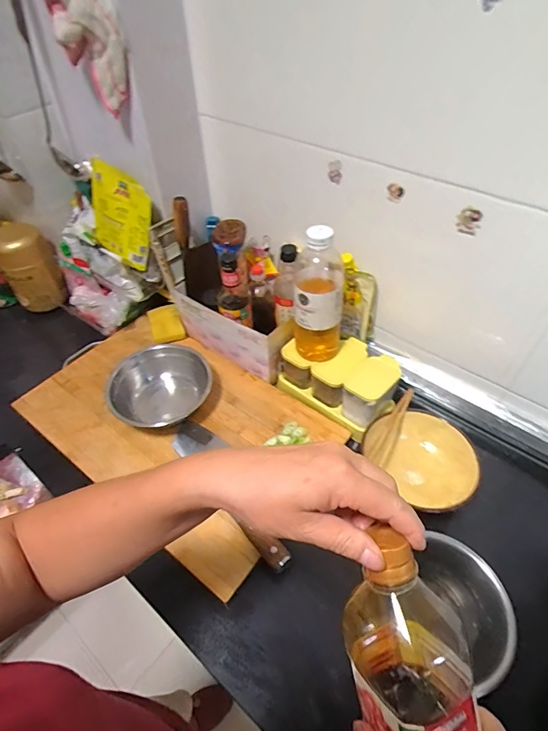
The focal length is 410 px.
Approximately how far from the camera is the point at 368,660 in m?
0.319

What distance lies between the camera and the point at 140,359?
2.528ft

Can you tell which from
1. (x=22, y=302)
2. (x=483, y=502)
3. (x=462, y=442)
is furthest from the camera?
(x=22, y=302)

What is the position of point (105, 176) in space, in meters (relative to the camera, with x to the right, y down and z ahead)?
(-0.293, -0.328, 0.708)

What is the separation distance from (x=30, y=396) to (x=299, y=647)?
24.71 inches

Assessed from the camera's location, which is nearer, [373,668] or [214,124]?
[373,668]

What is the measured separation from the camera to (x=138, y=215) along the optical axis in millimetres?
733

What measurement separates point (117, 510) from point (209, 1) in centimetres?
77.9

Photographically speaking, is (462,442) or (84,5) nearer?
(84,5)

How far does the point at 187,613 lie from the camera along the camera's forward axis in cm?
56.5

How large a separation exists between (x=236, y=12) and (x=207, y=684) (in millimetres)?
1465

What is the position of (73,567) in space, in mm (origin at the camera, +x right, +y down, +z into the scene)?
(-150, 151, 305)

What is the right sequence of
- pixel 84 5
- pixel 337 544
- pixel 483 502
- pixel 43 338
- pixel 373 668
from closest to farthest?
pixel 337 544
pixel 373 668
pixel 84 5
pixel 483 502
pixel 43 338

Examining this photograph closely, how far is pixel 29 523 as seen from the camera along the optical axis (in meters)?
0.319

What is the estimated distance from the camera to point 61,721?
0.243 m

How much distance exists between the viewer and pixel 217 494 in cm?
26.2

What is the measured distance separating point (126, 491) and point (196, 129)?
671 millimetres

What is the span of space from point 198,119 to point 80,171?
24.3 centimetres

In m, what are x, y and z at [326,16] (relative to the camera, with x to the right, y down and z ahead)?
(0.101, -0.672, 0.786)

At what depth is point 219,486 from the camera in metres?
0.263

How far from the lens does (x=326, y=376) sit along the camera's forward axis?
2.323ft

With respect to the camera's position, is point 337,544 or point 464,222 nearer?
point 337,544

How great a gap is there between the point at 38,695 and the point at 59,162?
800 mm
